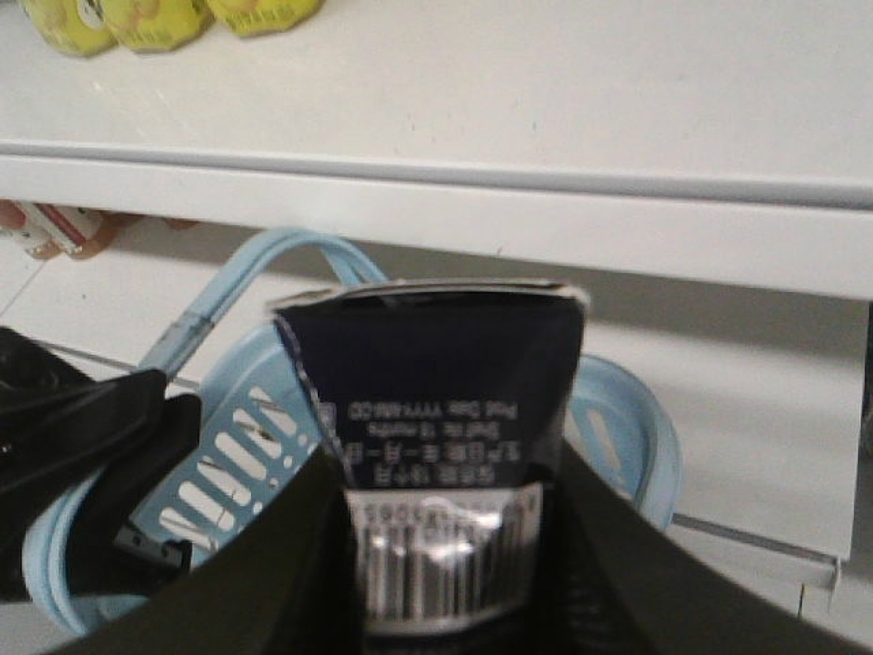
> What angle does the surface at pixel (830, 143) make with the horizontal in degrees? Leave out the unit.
0
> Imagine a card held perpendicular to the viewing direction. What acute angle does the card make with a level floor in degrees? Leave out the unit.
39
